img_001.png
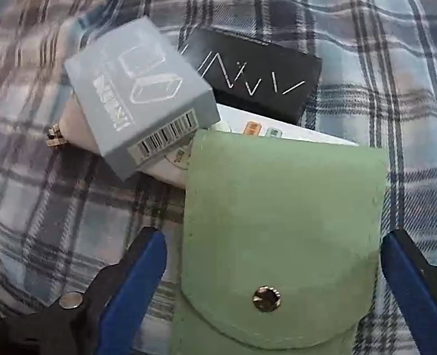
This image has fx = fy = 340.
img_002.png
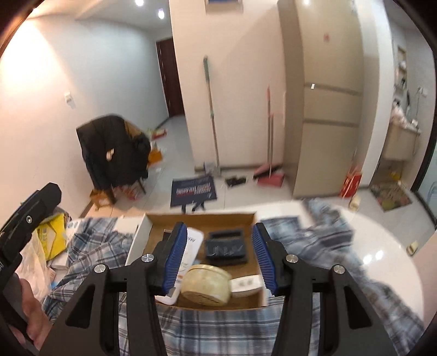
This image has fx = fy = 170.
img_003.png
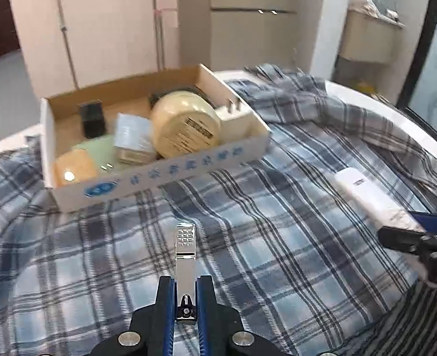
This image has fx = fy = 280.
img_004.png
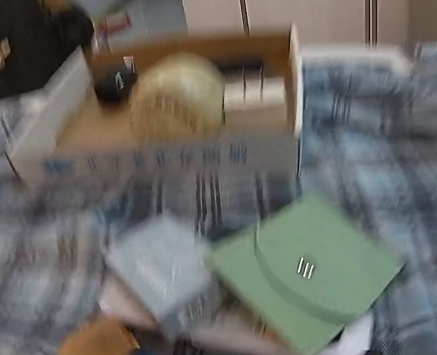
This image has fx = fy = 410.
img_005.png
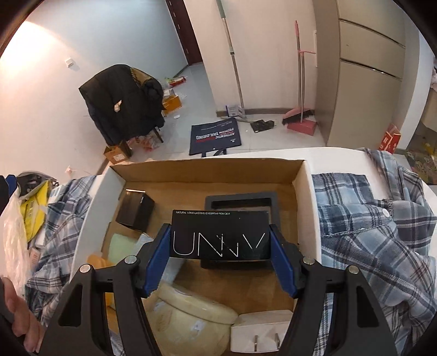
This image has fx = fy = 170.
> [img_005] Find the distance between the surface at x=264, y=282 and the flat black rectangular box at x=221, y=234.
The distance is about 7.0cm.
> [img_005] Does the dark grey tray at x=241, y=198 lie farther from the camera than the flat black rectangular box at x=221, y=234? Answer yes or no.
Yes
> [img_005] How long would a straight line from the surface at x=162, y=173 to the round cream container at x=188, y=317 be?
It comes to 15.6cm.
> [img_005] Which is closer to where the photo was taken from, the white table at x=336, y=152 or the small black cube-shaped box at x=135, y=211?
The small black cube-shaped box is closest.
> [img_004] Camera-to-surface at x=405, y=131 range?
Depth: 31.0cm.
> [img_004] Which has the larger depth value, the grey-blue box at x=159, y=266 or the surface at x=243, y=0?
I think the surface at x=243, y=0.
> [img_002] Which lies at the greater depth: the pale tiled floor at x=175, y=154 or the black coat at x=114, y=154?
The pale tiled floor.
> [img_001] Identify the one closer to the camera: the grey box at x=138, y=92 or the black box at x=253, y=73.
The closer one is the grey box.
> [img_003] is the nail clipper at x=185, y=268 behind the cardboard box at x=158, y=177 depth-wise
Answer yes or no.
No
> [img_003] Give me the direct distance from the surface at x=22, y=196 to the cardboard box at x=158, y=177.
Looks like 15.5cm.
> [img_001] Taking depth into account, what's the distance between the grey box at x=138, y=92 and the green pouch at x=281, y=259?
Estimated: 8.0cm.
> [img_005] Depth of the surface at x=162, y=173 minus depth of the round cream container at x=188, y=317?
12.2cm farther.
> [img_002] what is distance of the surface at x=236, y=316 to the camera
The depth is 20.1cm.
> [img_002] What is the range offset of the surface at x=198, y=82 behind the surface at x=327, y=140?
The surface at x=198, y=82 is 27.5cm farther back.
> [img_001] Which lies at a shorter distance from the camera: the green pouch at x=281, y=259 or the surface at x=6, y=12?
That would be the green pouch at x=281, y=259.
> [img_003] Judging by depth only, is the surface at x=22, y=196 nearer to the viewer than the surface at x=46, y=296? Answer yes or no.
No
